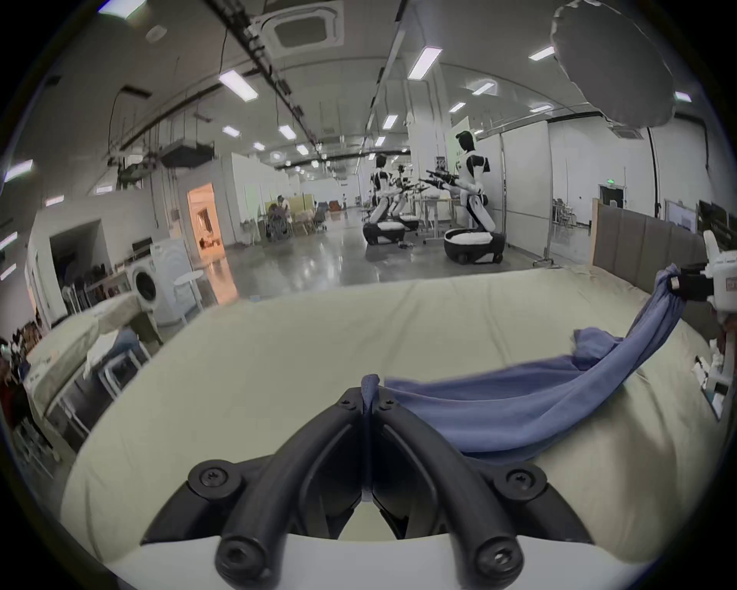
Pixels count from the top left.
In this image, the depth of the surface at (x=180, y=348) is roughly 50 cm.
Seen from the camera, the surface at (x=554, y=321) lies at a depth of 45 cm.
Of the surface at (x=526, y=259) and the surface at (x=256, y=343), the one farther from the camera is the surface at (x=526, y=259).
The surface at (x=275, y=449) lies at roughly 25 cm from the camera.
The surface at (x=519, y=353) appears at a camera distance of 38 cm.
